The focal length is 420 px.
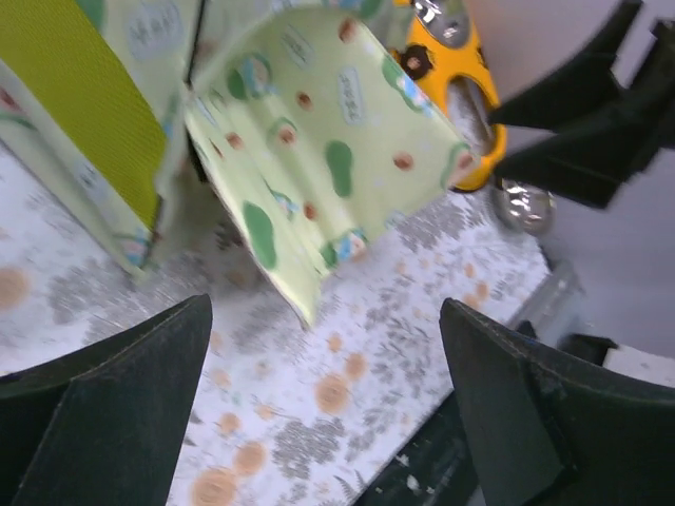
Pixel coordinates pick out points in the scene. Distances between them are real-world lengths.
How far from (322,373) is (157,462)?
347mm

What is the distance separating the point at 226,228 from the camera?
0.408m

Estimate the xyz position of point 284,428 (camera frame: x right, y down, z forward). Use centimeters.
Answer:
(-4.4, 16.9, 40.7)

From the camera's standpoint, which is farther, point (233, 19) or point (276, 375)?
point (276, 375)

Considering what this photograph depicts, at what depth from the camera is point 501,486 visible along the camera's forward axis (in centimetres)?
9.7

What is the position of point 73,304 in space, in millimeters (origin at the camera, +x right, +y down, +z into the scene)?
(-204, 38, 326)

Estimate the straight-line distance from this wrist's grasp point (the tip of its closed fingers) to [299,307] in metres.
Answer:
0.150

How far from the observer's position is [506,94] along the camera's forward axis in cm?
70.0

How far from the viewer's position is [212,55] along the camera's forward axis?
0.909ft

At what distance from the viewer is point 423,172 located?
37.3 cm

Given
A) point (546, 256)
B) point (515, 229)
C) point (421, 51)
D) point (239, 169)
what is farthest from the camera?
point (546, 256)

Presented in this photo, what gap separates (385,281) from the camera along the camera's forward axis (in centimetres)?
51.2

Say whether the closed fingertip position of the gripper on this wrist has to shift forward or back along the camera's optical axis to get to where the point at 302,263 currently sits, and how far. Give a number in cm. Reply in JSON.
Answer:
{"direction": "forward", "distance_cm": 20.5}

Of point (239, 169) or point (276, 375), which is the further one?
point (276, 375)

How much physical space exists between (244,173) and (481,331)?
265mm

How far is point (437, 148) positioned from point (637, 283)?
576mm

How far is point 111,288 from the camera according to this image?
0.343m

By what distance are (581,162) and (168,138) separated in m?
0.282

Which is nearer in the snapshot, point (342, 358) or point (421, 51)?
point (342, 358)

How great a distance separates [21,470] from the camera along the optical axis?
0.061 m

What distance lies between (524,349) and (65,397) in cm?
9.3

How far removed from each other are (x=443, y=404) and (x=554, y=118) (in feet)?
1.198

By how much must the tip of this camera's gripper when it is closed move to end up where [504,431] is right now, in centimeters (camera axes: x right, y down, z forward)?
(4.2, 2.3, -5.4)

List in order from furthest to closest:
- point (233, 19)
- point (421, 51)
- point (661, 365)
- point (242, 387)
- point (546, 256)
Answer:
point (546, 256), point (421, 51), point (661, 365), point (242, 387), point (233, 19)

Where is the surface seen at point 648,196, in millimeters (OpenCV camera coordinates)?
(495, -93, 634)

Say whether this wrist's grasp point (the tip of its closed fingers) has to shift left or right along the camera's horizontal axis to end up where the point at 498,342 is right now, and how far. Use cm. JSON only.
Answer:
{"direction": "right", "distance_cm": 4.2}

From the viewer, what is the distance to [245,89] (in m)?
0.388
